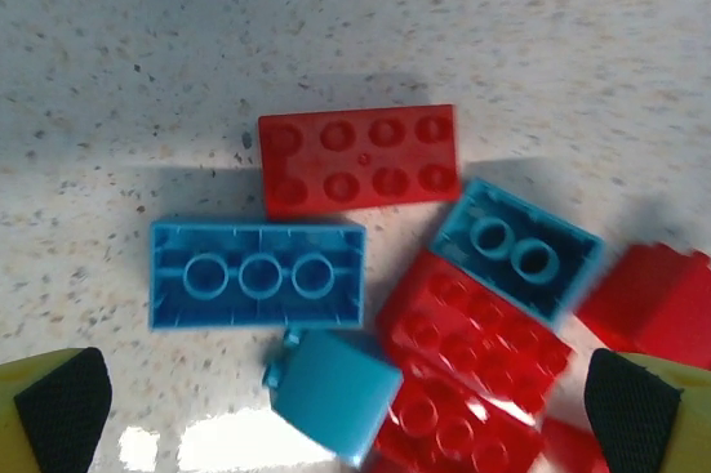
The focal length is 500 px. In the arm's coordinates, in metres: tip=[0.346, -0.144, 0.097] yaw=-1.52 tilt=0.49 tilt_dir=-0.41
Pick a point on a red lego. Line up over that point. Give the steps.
Red lego: pixel (330, 161)
Going straight down, the gripper lands at: (301, 295)
Error right in the picture ≈ 0.009 m
Error up in the picture ≈ 0.042 m
Picture right, in the arm's axes = (cos(yaw), sin(yaw)) = (cos(-1.52), sin(-1.52)) = (0.051, -0.999)
Picture up, in the arm's axes = (-sin(yaw), cos(yaw)) = (0.999, 0.051)
Move = error right × picture right + error up × picture up = 0.009 × (0.051, -0.999) + 0.042 × (0.999, 0.051) = (0.042, -0.007) m
Target = tip + move = (0.346, -0.144) + (0.042, -0.007) = (0.388, -0.151) m
Distance to move = √(0.042² + (-0.007)²) = 0.043 m
Lined up before moving (within 0.02 m)? 0.043 ≥ 0.02, so no
